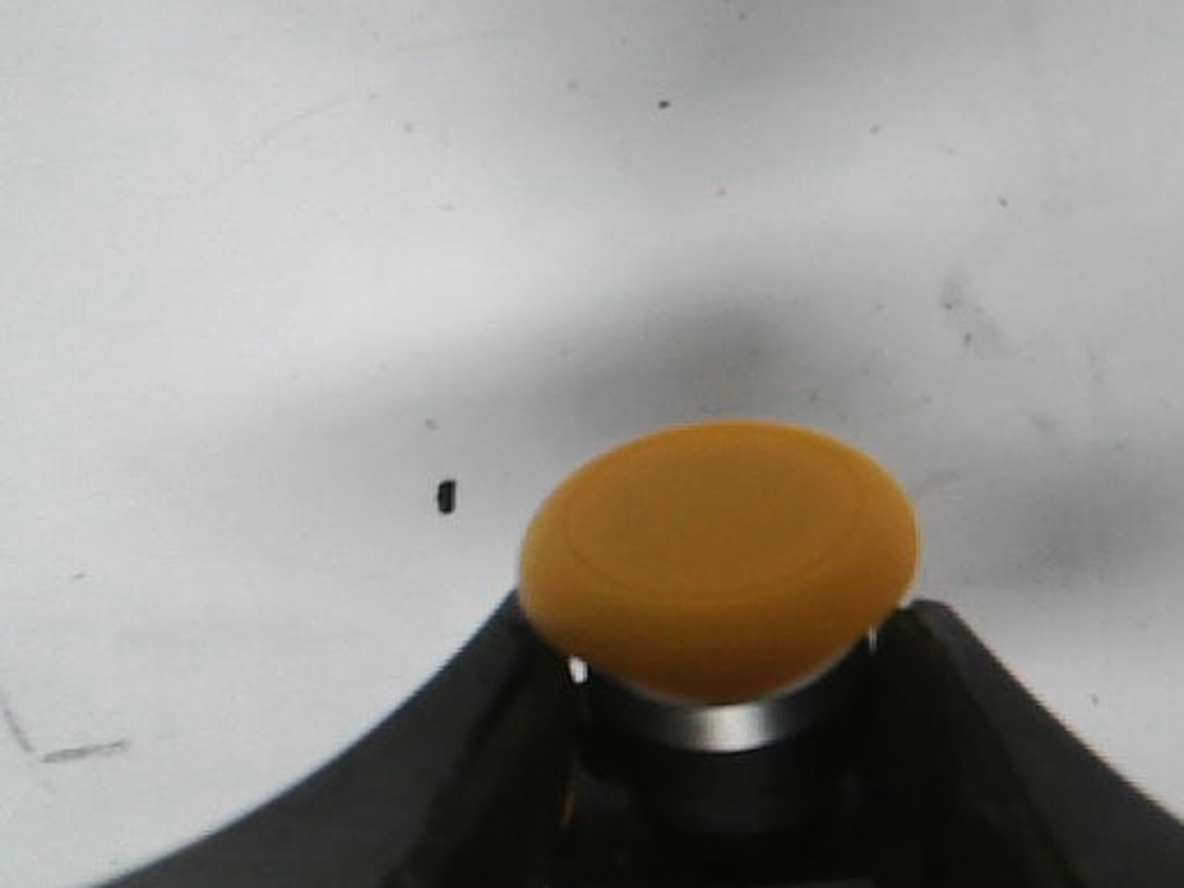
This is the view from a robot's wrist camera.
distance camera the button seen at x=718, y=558 Looks like 10.2 cm.
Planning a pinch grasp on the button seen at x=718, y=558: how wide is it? About 3.8 cm.
